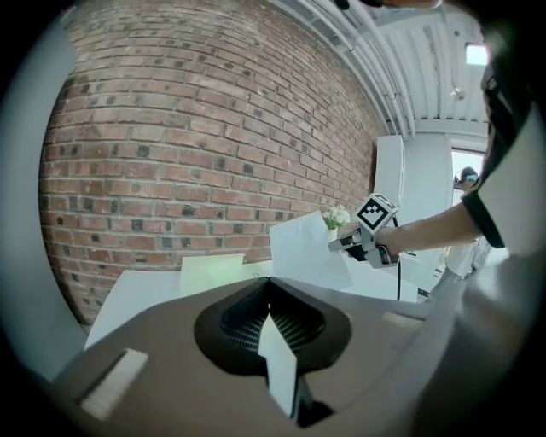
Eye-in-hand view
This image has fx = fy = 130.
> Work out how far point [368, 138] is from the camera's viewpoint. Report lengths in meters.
1.039 m
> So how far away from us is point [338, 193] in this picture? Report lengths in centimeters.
85.2 cm
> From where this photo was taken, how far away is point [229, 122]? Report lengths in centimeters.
39.7 cm
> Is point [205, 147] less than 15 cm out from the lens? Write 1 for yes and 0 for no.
0
